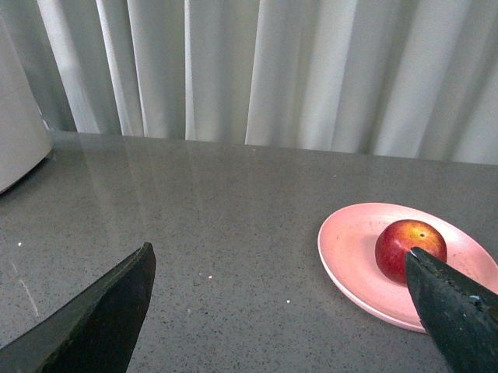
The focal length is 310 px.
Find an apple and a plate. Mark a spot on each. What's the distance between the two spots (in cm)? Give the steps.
Apple: pixel (405, 243), depth ≈ 36.5 cm
Plate: pixel (350, 249), depth ≈ 44.5 cm
Gap in the image plane ≈ 4.4 cm
Depth gap = 44.5 - 36.5 = 8.0 cm
Straight-line distance = √(gap in the image plane² + depth gap²) = √(4.4² + 8.0²) = 9.1 cm
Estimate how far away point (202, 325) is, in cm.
34.2
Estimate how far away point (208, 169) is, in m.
0.657
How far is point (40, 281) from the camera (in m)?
0.395
